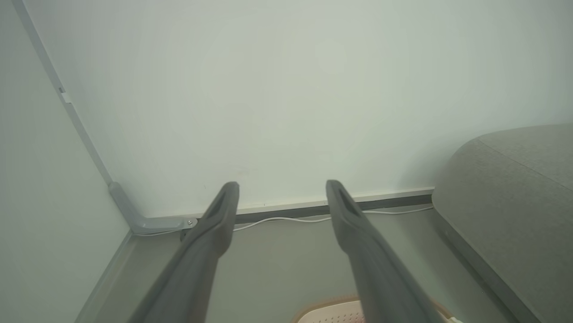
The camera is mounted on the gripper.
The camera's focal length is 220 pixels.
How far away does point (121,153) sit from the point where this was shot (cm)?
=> 62.6
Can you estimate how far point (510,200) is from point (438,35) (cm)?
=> 42.3
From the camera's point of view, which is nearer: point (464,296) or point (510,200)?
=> point (510,200)
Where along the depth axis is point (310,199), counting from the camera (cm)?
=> 79.5
